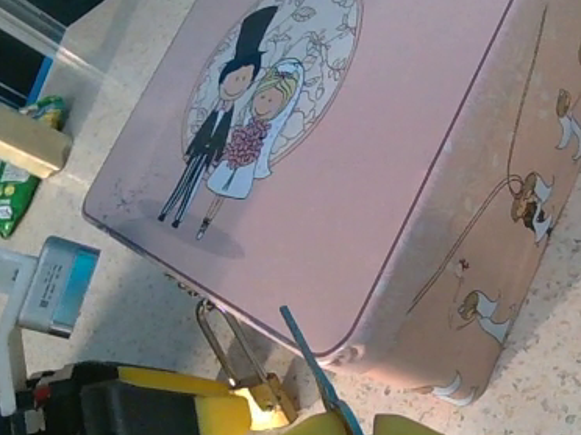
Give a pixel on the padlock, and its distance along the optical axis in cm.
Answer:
[263, 392], 30.1 cm

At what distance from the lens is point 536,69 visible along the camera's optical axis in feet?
0.696

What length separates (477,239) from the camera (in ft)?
0.701

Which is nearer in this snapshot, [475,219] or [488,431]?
[475,219]

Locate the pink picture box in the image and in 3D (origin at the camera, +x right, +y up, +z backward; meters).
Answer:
[369,108], at (0.030, 0.041, -0.229)

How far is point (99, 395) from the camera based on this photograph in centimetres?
25.5

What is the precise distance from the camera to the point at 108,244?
0.530 meters

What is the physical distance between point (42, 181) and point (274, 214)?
0.532m

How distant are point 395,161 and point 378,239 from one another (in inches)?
1.13

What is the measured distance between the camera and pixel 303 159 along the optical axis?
0.244 metres

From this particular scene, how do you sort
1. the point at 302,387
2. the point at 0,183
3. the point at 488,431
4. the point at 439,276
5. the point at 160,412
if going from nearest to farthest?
1. the point at 439,276
2. the point at 488,431
3. the point at 160,412
4. the point at 302,387
5. the point at 0,183

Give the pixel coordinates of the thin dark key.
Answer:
[320,376]

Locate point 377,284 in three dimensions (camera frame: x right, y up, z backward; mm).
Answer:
(28, -21, -192)

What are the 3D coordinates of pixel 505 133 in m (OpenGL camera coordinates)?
(0.076, 0.030, -0.209)

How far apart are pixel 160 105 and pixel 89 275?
115 millimetres

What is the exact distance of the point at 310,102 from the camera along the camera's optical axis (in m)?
0.257

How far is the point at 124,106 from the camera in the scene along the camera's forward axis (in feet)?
2.081

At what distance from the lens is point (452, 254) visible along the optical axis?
20.7 cm

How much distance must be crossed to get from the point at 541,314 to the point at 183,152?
187 mm

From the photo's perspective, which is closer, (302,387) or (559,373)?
(559,373)
